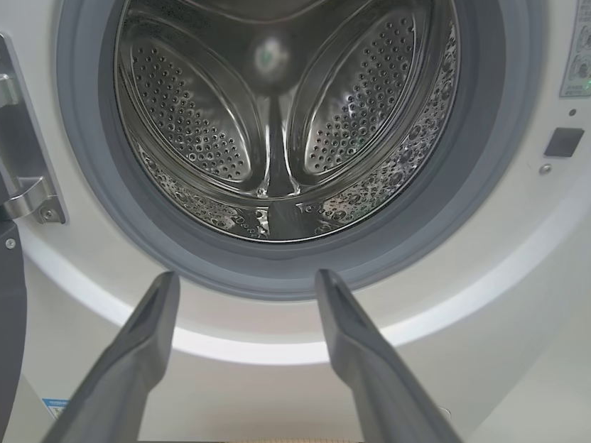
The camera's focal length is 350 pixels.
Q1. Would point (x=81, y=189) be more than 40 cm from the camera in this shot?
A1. No

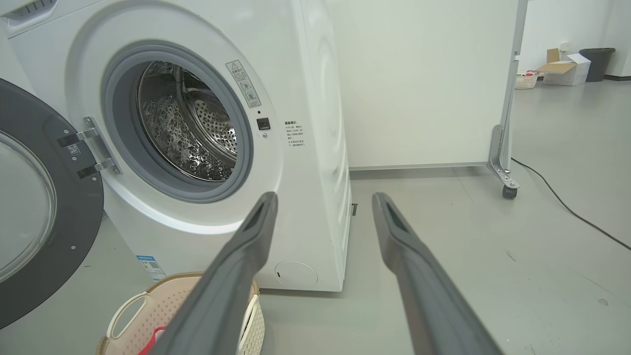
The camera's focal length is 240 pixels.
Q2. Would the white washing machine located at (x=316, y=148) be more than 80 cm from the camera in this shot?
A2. No

